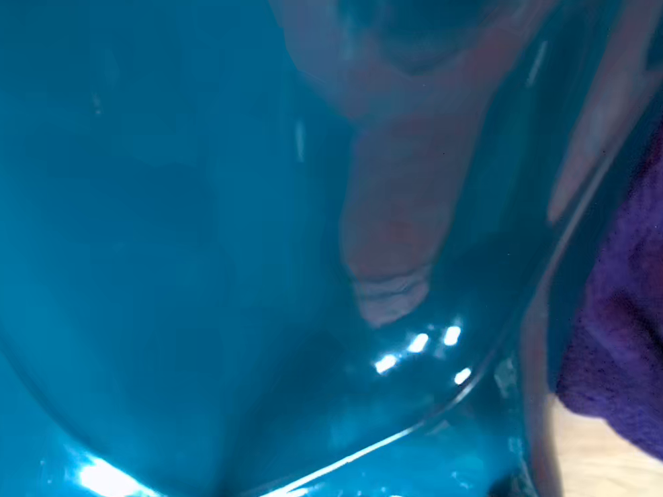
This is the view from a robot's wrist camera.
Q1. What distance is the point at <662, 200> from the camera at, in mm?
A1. 81

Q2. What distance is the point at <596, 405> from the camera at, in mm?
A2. 102

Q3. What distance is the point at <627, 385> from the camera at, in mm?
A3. 96

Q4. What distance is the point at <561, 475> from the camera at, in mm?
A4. 122

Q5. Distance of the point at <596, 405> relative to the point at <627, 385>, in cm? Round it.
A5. 1

